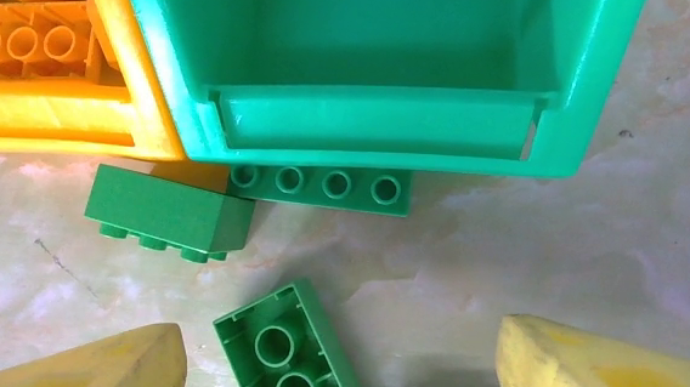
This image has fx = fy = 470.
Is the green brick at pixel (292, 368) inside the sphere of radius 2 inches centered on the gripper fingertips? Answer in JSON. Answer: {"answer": false}
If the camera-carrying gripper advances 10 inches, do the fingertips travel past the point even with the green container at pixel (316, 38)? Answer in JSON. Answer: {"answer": true}
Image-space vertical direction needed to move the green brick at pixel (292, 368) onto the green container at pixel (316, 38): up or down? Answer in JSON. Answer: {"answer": "up"}
